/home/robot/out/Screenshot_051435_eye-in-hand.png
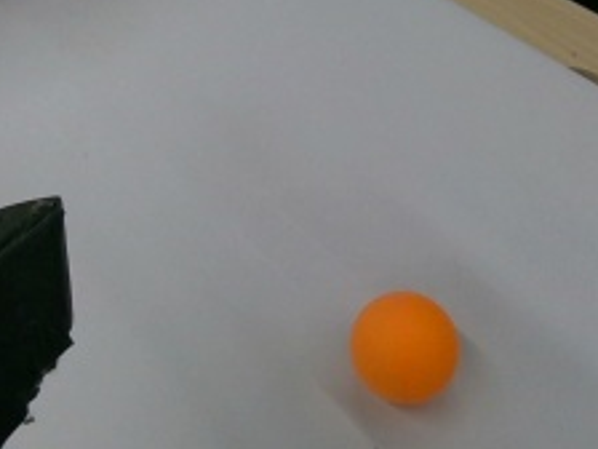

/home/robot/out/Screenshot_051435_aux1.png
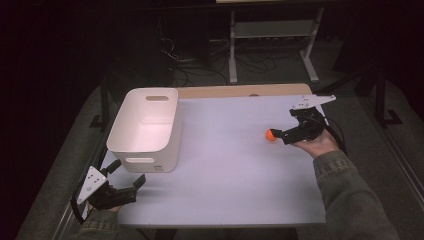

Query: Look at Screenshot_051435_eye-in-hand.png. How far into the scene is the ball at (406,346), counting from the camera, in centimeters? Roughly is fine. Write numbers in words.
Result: Nineteen centimetres.
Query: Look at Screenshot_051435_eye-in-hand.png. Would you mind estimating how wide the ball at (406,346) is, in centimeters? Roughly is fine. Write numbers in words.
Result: Four centimetres.
